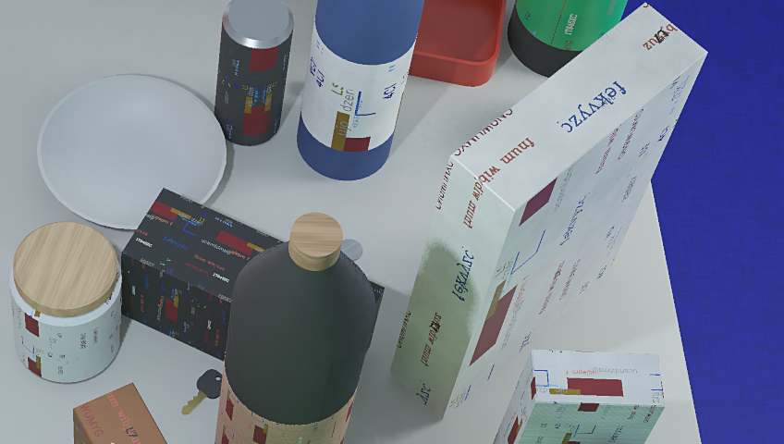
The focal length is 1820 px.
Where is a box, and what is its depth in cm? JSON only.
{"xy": [541, 206], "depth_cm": 113.8}
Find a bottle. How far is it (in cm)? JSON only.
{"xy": [296, 340], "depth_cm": 107.1}
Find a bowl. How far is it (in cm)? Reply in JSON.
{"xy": [129, 148], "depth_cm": 142.4}
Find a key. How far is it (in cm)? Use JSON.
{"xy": [205, 389], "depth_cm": 132.0}
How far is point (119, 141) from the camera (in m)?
1.426
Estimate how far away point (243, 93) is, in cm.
138.3
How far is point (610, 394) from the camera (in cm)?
118.5
